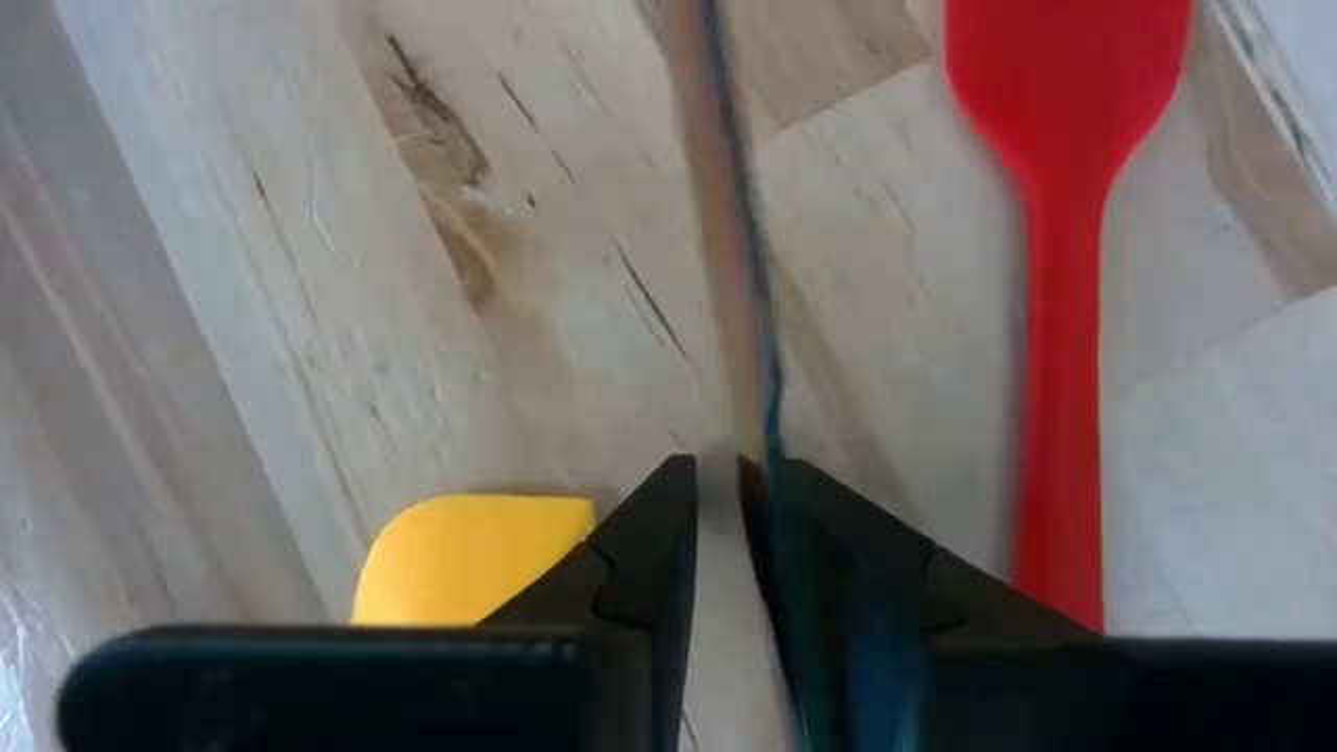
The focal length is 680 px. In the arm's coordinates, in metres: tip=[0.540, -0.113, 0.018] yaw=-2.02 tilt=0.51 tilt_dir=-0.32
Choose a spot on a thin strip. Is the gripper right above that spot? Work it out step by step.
Thin strip: pixel (736, 314)
Spot straight below the gripper: (735, 500)
Gap right in the image ≈ 0.000 m
Gap up in the image ≈ 0.027 m
Image right, in the arm's axes = (cos(yaw), sin(yaw)) = (cos(-2.02), sin(-2.02)) = (-0.434, -0.901)
Image up, in the arm's axes = (-sin(yaw), cos(yaw)) = (0.901, -0.434)
Move = gap right × image right + gap up × image up = 0.000 × (-0.434, -0.901) + 0.027 × (0.901, -0.434) = (0.024, -0.012) m
Goal = tip + move = (0.540, -0.113) + (0.024, -0.012) = (0.564, -0.125) m
Distance to move = √(0.024² + (-0.012)²) = 0.027 m
Lined up (within 0.02 m)? 0.027 ≥ 0.02, so no
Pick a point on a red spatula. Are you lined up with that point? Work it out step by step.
Red spatula: pixel (1056, 126)
Spot straight below the gripper: (735, 500)
Gap right in the image ≈ 0.047 m
Gap up in the image ≈ 0.053 m
Image right, in the arm's axes = (cos(yaw), sin(yaw)) = (cos(-2.02), sin(-2.02)) = (-0.434, -0.901)
Image up, in the arm's axes = (-sin(yaw), cos(yaw)) = (0.901, -0.434)
Move = gap right × image right + gap up × image up = 0.047 × (-0.434, -0.901) + 0.053 × (0.901, -0.434) = (0.027, -0.065) m
Goal = tip + move = (0.540, -0.113) + (0.027, -0.065) = (0.567, -0.178) m
Distance to move = √(0.027² + (-0.065)²) = 0.070 m
Lined up (within 0.02 m)? 0.070 ≥ 0.02, so no
